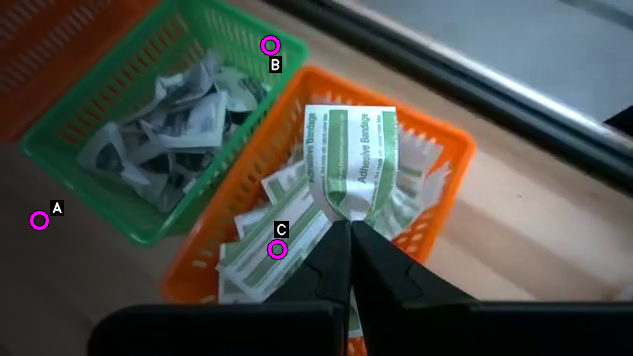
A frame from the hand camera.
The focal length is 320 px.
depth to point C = 16.7 cm
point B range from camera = 21.5 cm
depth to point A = 23.2 cm
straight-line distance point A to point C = 19.6 cm
